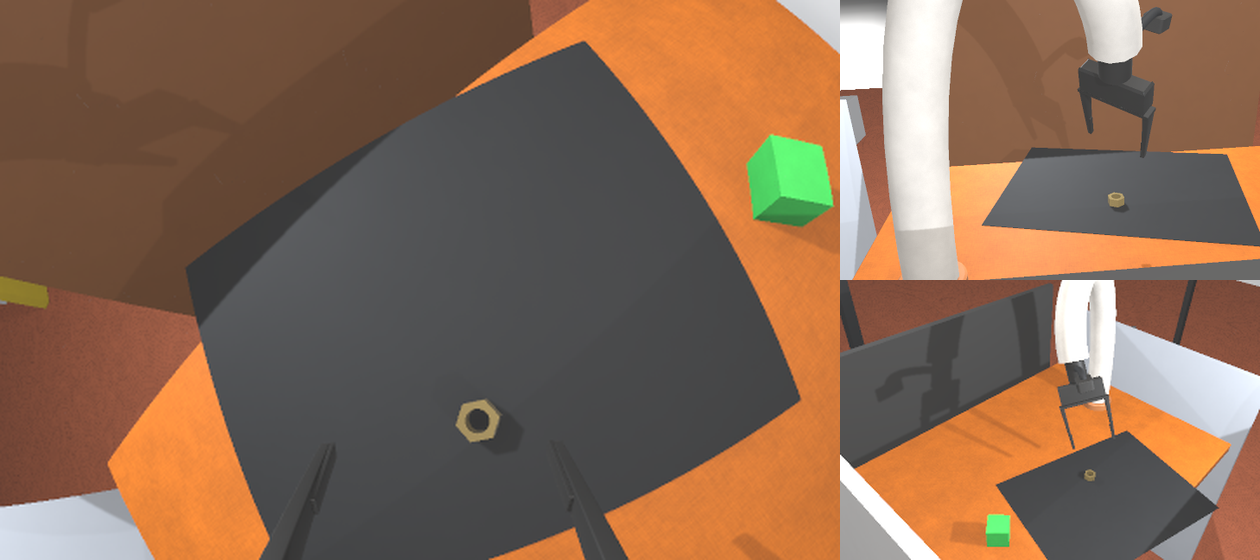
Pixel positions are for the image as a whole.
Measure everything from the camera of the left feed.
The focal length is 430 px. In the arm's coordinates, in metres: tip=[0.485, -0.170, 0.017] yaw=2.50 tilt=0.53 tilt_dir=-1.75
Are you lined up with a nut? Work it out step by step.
Nut: at (474, 431)
Spot straight below the gripper: (481, 422)
Gap right in the picture: about -0.003 m
Gap up in the picture: about -0.006 m
Picture right, in the arm's axes = (cos(yaw), sin(yaw)) = (cos(2.50), sin(2.50)) = (-0.801, 0.598)
Picture up, in the arm's axes = (-sin(yaw), cos(yaw)) = (-0.598, -0.801)
Move = gap right * picture right + gap up * picture up = -0.003 * (-0.801, 0.598) + (-0.006) * (-0.598, -0.801) = (0.006, 0.003) m
Target = tip + move = (0.485, -0.170) + (0.006, 0.003) = (0.491, -0.167) m
Length of the move = sqrt(0.006^2 + 0.003^2) = 0.007 m
Lined up (within 0.02 m)? 0.007 < 0.02, so yes
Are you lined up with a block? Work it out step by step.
Block: at (788, 182)
Spot straight below the gripper: (481, 422)
Gap right in the picture: about 0.220 m
Gap up in the picture: about 0.146 m
Picture right, in the arm's axes = (cos(yaw), sin(yaw)) = (cos(2.50), sin(2.50)) = (-0.801, 0.598)
Picture up, in the arm's axes = (-sin(yaw), cos(yaw)) = (-0.598, -0.801)
Move = gap right * picture right + gap up * picture up = 0.220 * (-0.801, 0.598) + 0.146 * (-0.598, -0.801) = (-0.264, 0.015) m
Target = tip + move = (0.485, -0.170) + (-0.264, 0.015) = (0.221, -0.155) m
Length of the move = sqrt((-0.264)^2 + 0.015^2) = 0.264 m
Lined up (within 0.02 m)? 0.264 >= 0.02, so no
